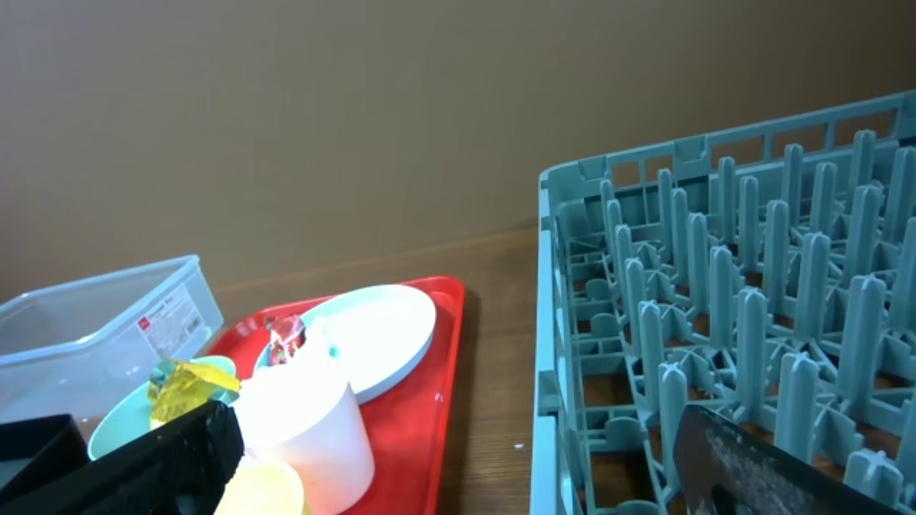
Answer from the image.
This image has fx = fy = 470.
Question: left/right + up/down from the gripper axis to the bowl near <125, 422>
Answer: 0.288 m left / 0.227 m down

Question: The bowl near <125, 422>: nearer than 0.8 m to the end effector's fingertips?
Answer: Yep

